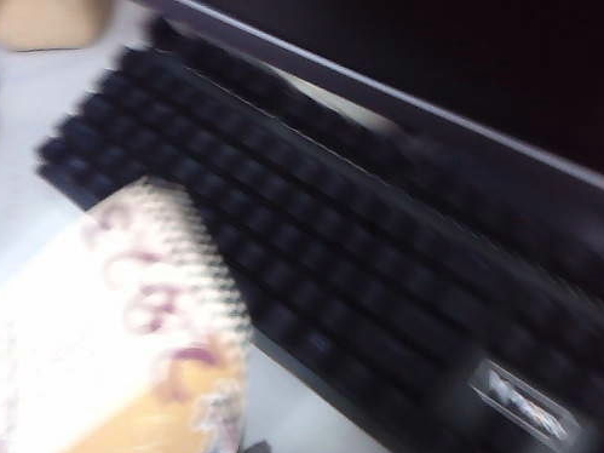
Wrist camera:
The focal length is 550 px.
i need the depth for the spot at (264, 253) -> Approx. 29.3 centimetres.
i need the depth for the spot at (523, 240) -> Approx. 27.0 centimetres.
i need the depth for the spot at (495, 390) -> Approx. 25.2 centimetres.
